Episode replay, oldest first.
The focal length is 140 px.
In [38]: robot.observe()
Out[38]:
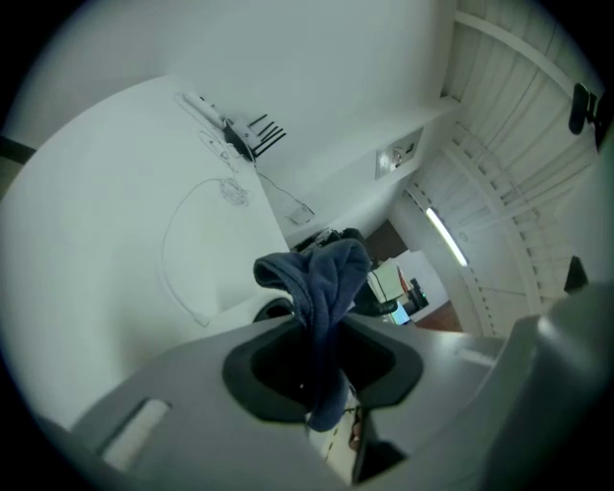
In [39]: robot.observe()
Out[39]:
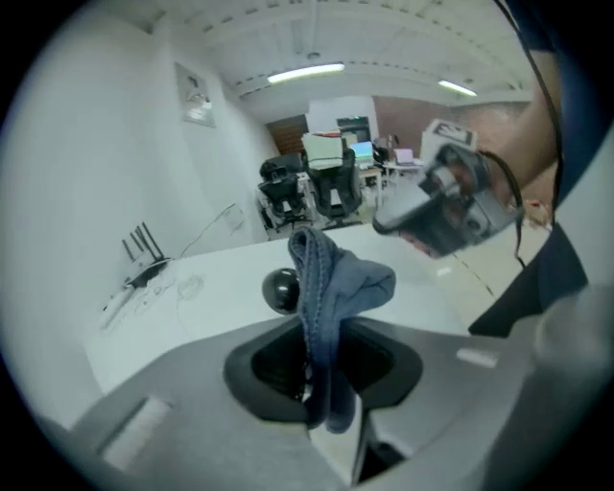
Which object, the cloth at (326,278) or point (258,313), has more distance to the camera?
point (258,313)
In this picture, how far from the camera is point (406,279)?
25.0 cm
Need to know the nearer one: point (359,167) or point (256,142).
point (359,167)
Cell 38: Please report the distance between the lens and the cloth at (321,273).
10.0 cm
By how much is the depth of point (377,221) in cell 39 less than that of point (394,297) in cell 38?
95.5 cm
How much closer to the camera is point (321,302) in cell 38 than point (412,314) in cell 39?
9.8 cm
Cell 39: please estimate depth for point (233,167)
136.3 cm
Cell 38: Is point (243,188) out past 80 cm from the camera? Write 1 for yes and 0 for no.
0
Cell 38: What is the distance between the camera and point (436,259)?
284.8 cm
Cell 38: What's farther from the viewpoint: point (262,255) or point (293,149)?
point (293,149)
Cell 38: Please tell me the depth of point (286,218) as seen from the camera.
133.1 cm
